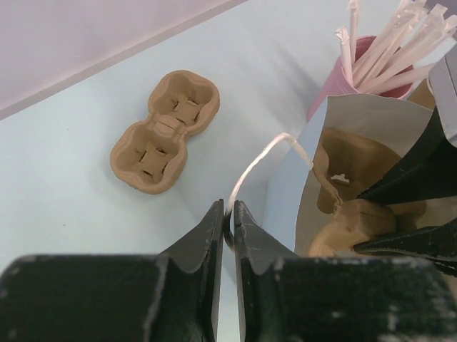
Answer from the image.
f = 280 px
1. What is the vector from the point where the gripper's fingertips close together to the pink cup? Camera axes: x right, y up, z backward. Unit: cm.
(15.2, 14.3, -24.7)
2. Tell me the x, y, z offset in cm from the gripper's fingertips to the brown pulp cup carrier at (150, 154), along camera axes x right, y up, z backward.
(-13.3, 4.8, -31.9)
